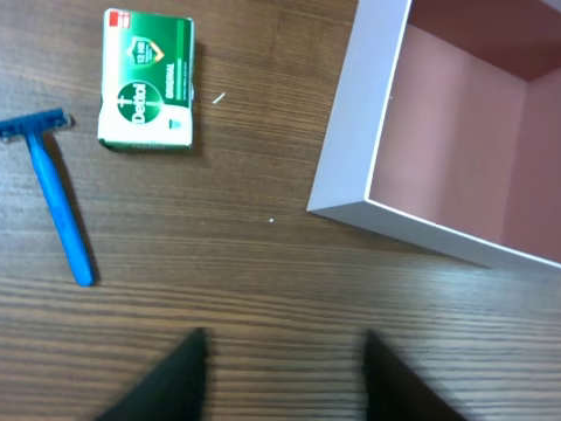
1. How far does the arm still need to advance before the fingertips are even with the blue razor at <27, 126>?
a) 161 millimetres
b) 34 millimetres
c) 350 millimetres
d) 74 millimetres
a
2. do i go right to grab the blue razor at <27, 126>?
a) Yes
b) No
b
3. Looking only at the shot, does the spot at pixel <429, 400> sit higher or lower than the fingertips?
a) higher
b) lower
b
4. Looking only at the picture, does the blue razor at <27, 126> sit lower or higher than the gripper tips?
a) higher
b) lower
a
